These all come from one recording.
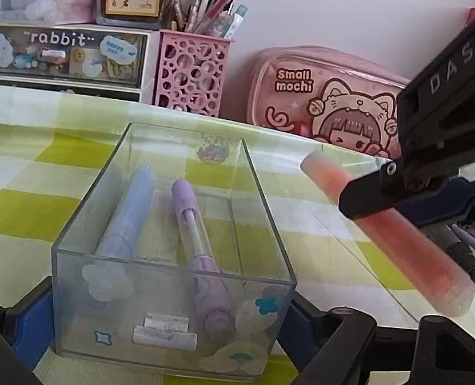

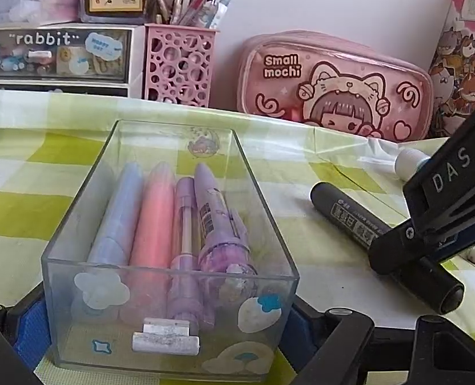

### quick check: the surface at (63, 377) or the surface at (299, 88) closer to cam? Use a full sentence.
Measured from the camera, the closer of the surface at (63, 377) and the surface at (299, 88) is the surface at (63, 377).

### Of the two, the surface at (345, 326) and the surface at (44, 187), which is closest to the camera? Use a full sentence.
Between the surface at (345, 326) and the surface at (44, 187), the lens is nearest to the surface at (345, 326).

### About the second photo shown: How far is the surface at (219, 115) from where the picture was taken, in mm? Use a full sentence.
Seen from the camera, the surface at (219, 115) lies at a depth of 356 mm.

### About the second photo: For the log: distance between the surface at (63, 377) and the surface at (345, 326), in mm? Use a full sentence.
Measured in 3D, the distance from the surface at (63, 377) to the surface at (345, 326) is 87 mm.

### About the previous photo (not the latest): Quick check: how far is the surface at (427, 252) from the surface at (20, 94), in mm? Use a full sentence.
The surface at (20, 94) lies at a distance from the surface at (427, 252) of about 301 mm.

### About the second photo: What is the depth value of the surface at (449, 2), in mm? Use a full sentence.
Along the camera's viewing axis, the surface at (449, 2) is 482 mm out.

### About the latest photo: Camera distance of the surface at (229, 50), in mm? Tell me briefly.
The surface at (229, 50) is at a depth of 486 mm.

